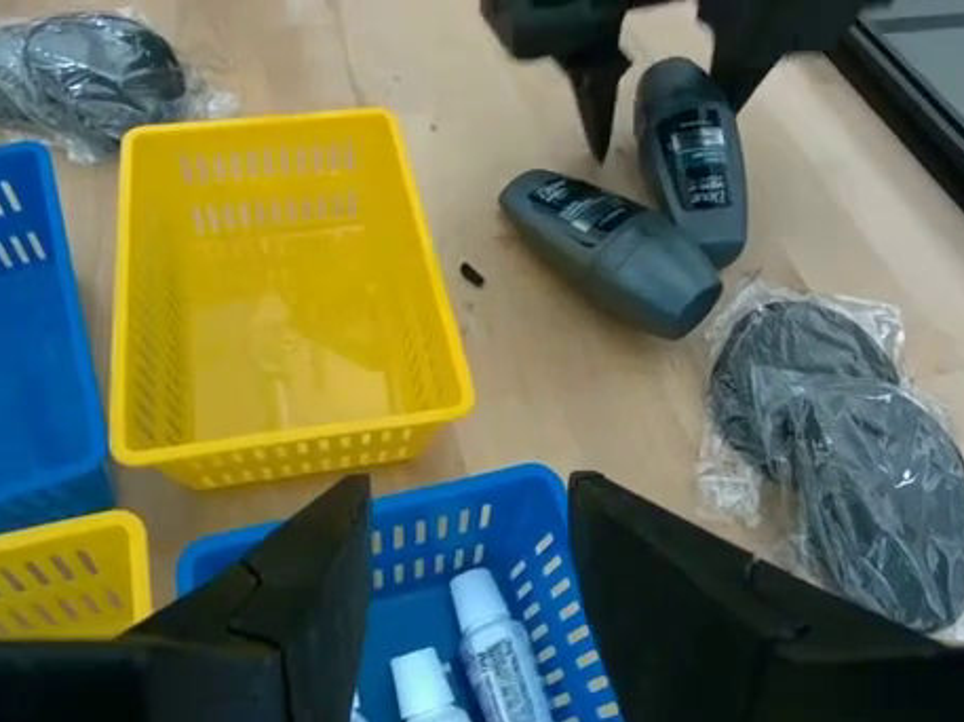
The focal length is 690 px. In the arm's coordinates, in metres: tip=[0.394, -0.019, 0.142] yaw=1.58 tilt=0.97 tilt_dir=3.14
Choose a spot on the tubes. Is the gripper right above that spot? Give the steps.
Tubes: pixel (482, 674)
Spot straight below the gripper: (431, 674)
Offset right in the picture: about 0.016 m
Offset up in the picture: about 0.000 m
Picture right, in the arm's axes = (cos(yaw), sin(yaw)) = (cos(1.58), sin(1.58)) = (-0.009, 1.000)
Picture up, in the arm's axes = (-sin(yaw), cos(yaw)) = (-1.000, -0.009)
Move = offset right * picture right + offset up * picture up = 0.016 * (-0.009, 1.000) + 0.000 * (-1.000, -0.009) = (0.000, 0.016) m
Goal = tip + move = (0.394, -0.019) + (0.000, 0.016) = (0.394, -0.003) m
Distance to move = sqrt(0.000^2 + 0.016^2) = 0.016 m
Lined up (within 0.02 m)? 0.016 < 0.02, so yes
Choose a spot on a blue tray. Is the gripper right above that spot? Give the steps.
Blue tray: pixel (551, 554)
Spot straight below the gripper: (431, 674)
Offset right in the picture: about 0.035 m
Offset up in the picture: about 0.029 m
Picture right, in the arm's axes = (cos(yaw), sin(yaw)) = (cos(1.58), sin(1.58)) = (-0.009, 1.000)
Picture up, in the arm's axes = (-sin(yaw), cos(yaw)) = (-1.000, -0.009)
Move = offset right * picture right + offset up * picture up = 0.035 * (-0.009, 1.000) + 0.029 * (-1.000, -0.009) = (-0.029, 0.035) m
Goal = tip + move = (0.394, -0.019) + (-0.029, 0.035) = (0.365, 0.016) m
Distance to move = sqrt((-0.029)^2 + 0.035^2) = 0.045 m
Lined up (within 0.02 m)? 0.045 >= 0.02, so no
